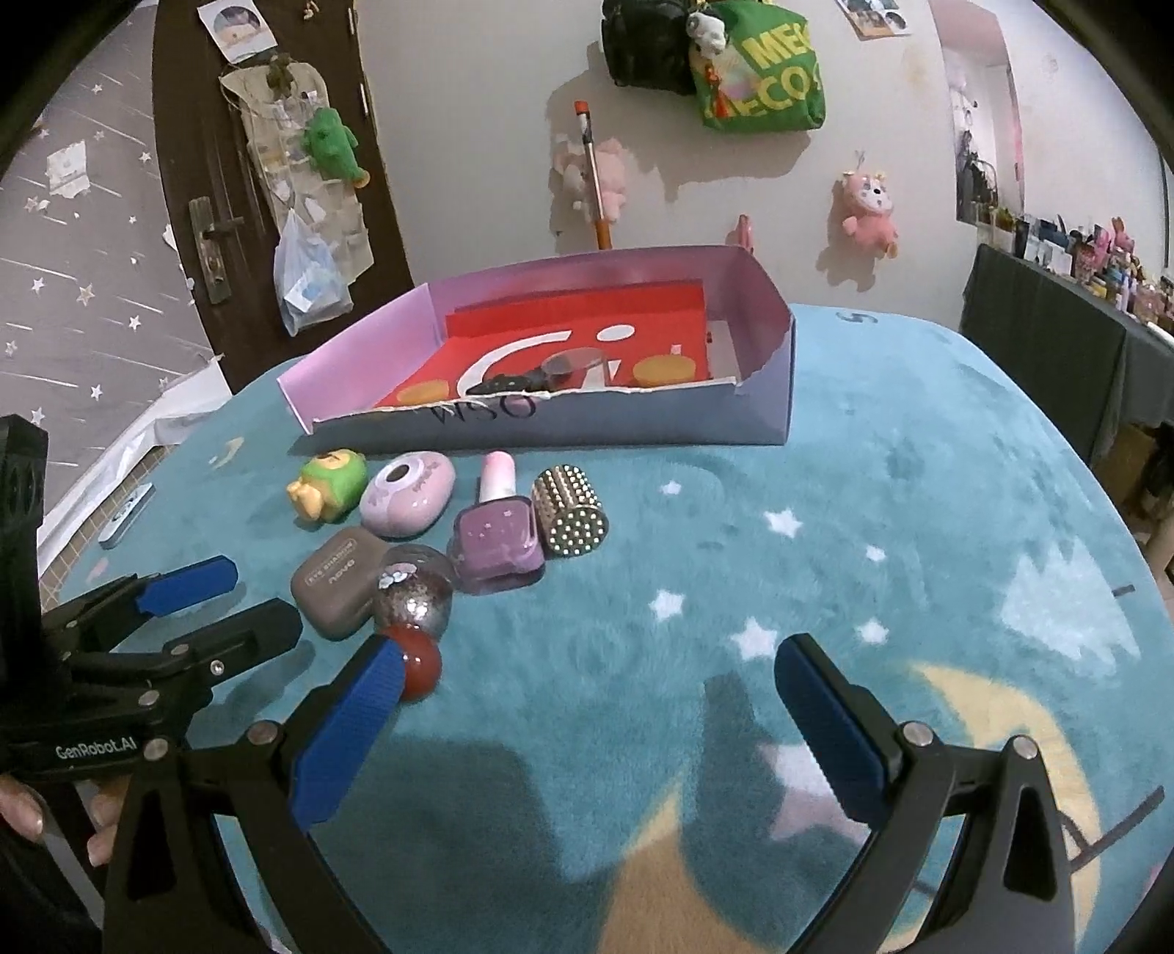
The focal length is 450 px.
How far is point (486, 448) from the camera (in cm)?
25.1
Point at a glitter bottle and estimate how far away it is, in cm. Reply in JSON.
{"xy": [414, 591], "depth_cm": 14.6}
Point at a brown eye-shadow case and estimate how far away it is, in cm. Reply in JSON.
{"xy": [338, 580], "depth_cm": 16.4}
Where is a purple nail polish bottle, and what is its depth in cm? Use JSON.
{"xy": [498, 539], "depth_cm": 16.8}
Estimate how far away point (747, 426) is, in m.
0.208
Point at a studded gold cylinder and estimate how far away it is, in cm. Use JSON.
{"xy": [571, 511], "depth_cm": 17.0}
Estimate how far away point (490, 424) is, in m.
0.231
